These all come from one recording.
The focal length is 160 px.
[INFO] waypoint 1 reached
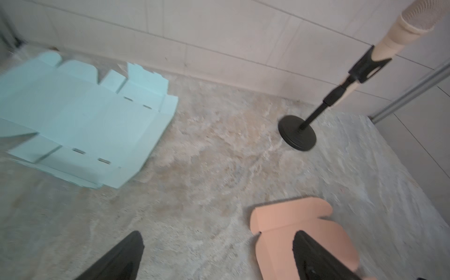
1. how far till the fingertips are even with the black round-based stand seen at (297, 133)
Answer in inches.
13.4
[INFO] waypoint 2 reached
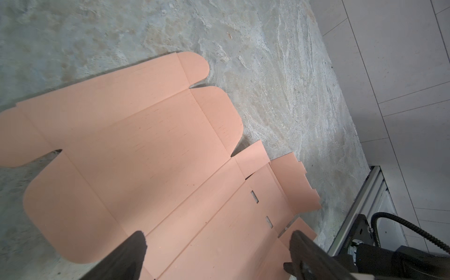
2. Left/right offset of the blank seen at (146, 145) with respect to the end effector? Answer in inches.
left: 2.9
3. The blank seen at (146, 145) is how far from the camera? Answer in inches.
6.6
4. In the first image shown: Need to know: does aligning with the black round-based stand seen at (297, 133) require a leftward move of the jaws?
no
